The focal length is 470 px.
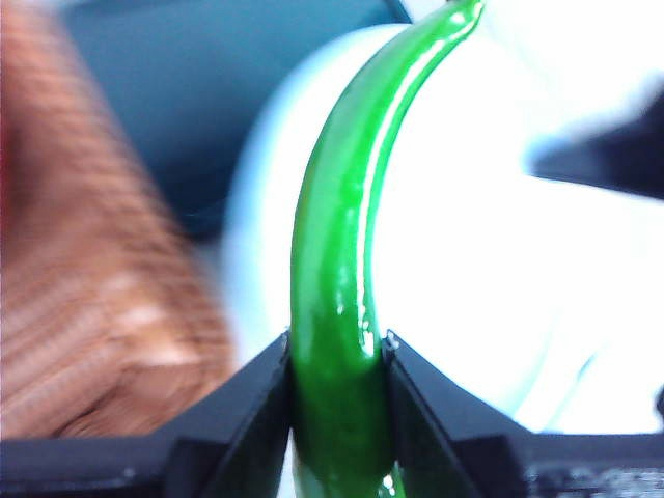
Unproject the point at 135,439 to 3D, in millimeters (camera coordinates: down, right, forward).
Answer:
(23, -25, 57)

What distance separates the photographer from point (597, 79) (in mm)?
506

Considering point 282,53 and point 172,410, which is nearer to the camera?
point 172,410

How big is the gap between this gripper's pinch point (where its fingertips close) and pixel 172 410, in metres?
0.12

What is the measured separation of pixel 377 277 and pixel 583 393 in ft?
1.12

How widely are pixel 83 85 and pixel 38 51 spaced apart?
61mm

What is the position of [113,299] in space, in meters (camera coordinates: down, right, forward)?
(0.026, -0.119, 0.248)

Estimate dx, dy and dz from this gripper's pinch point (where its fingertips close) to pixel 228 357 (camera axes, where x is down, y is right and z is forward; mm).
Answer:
(24, -53, 92)

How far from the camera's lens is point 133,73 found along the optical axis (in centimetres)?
29.5

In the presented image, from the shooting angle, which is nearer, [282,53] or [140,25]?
[140,25]

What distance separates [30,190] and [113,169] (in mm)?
59

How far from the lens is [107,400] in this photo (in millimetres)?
242

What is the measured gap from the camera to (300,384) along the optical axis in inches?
3.88

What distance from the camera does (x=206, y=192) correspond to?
29.8 cm

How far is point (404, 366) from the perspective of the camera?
9.4cm

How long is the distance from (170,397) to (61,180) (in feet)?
0.40

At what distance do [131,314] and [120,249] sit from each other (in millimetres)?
36

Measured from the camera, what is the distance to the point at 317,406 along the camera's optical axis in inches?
3.54

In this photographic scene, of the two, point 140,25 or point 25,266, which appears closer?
point 25,266

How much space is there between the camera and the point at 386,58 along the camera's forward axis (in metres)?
0.12

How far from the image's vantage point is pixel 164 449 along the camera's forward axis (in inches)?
2.15

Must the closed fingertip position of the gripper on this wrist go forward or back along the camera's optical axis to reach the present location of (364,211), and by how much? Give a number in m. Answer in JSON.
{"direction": "back", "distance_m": 0.029}

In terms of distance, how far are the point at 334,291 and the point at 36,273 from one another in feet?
0.70

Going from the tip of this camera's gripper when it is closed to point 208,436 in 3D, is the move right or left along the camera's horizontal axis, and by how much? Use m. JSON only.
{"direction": "left", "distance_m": 0.019}

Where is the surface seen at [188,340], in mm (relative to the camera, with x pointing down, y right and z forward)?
(45, -74, 231)

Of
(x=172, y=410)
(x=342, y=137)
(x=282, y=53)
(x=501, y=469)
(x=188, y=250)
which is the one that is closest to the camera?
(x=501, y=469)

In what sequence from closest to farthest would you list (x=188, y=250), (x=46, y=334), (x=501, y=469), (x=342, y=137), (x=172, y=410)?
(x=501, y=469) → (x=342, y=137) → (x=172, y=410) → (x=46, y=334) → (x=188, y=250)
